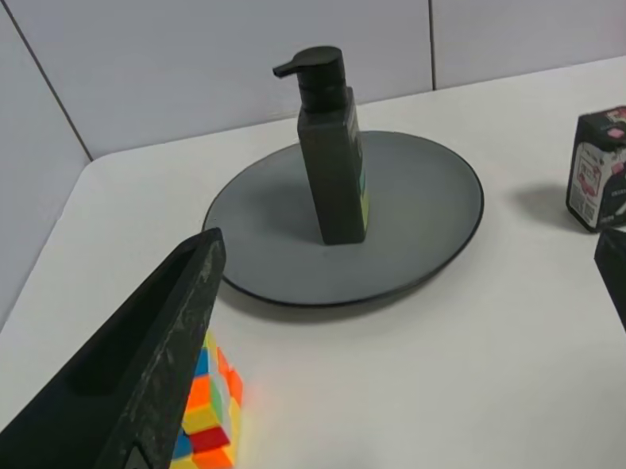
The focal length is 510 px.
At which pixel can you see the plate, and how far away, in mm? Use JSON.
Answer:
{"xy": [416, 228], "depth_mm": 396}

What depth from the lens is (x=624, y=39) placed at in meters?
0.570

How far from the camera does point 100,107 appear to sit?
0.594 m

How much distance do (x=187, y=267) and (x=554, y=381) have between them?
253 mm

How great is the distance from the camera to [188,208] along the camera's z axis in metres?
0.500

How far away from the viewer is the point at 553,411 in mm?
268

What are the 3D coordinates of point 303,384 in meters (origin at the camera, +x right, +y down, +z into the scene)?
(-0.005, 0.093, 0.319)

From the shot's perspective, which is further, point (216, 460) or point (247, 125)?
point (247, 125)

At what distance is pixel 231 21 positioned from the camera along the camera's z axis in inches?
21.40

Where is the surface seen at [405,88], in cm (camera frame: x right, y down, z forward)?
(11.0, -17.1, 59.7)

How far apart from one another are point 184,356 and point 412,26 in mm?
539

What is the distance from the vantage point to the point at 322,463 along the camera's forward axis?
27.7 centimetres

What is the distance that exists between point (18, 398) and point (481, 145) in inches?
16.80

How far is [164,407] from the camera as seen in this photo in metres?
0.085

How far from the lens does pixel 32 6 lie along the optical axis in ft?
1.714

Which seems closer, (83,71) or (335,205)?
(335,205)

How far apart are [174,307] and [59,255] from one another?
44.0 centimetres

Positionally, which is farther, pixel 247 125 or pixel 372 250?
pixel 247 125
